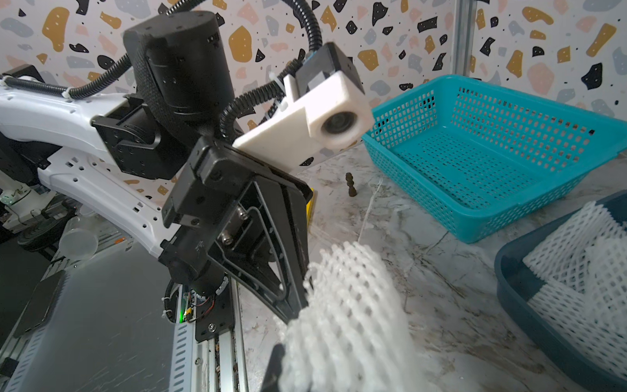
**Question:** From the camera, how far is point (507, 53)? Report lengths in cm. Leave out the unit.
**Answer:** 66.1

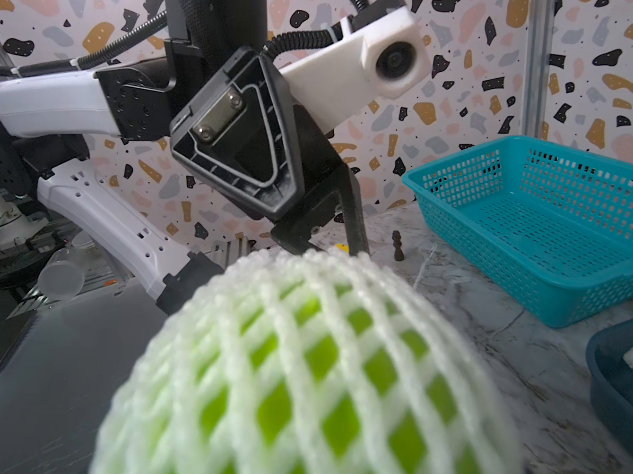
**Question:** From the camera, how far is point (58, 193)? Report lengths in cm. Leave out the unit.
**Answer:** 36.3

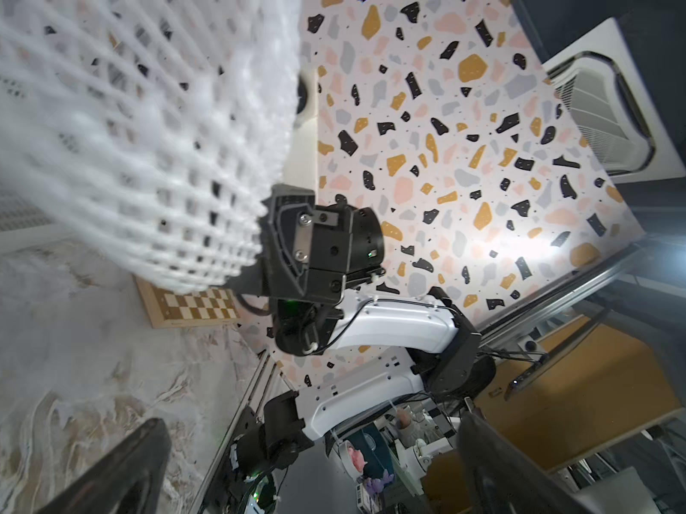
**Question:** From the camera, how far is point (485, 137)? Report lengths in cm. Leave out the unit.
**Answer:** 73.8

